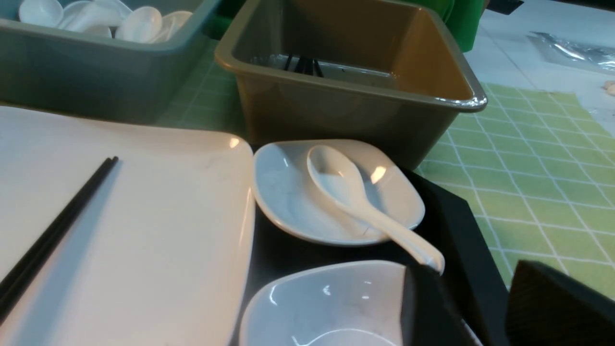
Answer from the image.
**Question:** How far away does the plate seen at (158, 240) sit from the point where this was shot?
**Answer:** 300 millimetres

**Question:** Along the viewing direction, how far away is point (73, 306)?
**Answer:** 252 millimetres

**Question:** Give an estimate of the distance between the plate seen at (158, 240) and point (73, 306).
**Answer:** 65 millimetres

